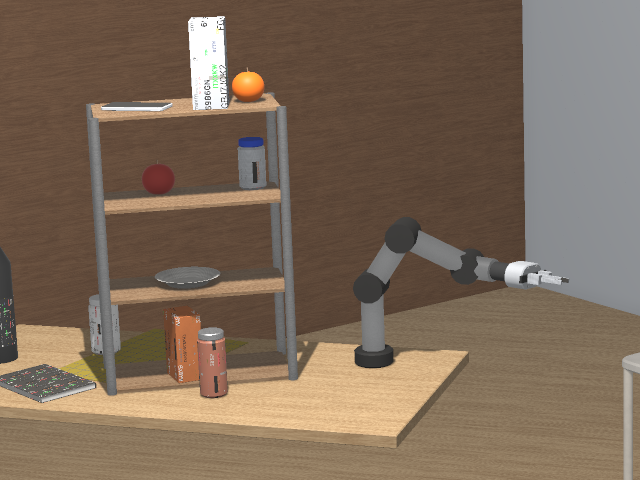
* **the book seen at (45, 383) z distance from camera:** 4.09 m
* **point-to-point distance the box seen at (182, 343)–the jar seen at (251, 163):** 0.43 m
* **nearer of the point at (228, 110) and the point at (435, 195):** The point at (228, 110)
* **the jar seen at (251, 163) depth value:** 4.07 m
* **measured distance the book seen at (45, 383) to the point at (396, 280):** 3.66 m
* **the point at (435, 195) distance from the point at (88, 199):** 1.63 m
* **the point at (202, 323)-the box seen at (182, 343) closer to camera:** The box seen at (182, 343)
